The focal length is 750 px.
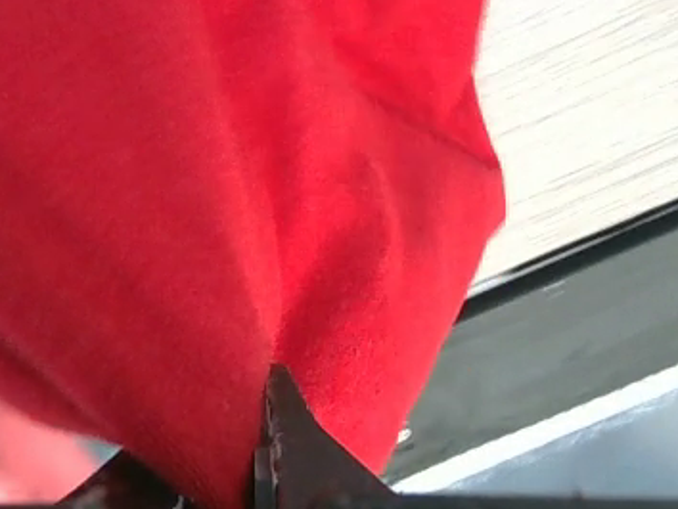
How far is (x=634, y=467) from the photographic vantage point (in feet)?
1.666

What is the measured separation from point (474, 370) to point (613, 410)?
0.119 meters

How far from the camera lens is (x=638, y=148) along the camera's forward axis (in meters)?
0.342

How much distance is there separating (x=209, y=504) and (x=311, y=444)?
0.018 meters

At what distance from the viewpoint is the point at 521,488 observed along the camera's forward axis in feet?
1.557

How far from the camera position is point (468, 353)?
14.97 inches

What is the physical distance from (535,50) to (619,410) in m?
0.252

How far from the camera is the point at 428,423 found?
0.403 m

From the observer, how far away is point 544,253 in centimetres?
36.3

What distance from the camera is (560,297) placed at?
38.0 centimetres

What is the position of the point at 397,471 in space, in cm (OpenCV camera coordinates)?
(3.2, 11.9, 41.5)

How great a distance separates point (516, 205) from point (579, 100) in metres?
0.050

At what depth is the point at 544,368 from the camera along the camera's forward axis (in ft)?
1.337

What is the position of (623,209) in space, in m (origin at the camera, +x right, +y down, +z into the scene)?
(0.130, -0.020, 0.362)

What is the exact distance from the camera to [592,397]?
0.439 m

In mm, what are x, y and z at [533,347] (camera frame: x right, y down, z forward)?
(98, 48, 393)

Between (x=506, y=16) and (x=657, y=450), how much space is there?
13.38 inches

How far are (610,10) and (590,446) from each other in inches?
10.99
